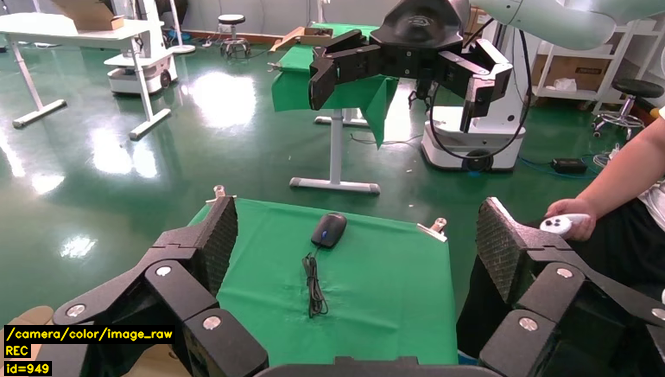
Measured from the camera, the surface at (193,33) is 4635 millimeters away.
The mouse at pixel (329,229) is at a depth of 879 millimeters.
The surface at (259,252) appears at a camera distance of 835 millimeters.
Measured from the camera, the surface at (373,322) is 697 millimeters away.
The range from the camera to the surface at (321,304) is 720 millimeters.
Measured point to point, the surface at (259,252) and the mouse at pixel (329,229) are 168 millimeters apart.
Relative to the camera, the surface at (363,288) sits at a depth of 765 millimeters.
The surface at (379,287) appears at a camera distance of 767 millimeters.
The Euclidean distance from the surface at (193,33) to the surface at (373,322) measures 4837 millimeters.
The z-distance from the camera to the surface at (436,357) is 644 millimeters.
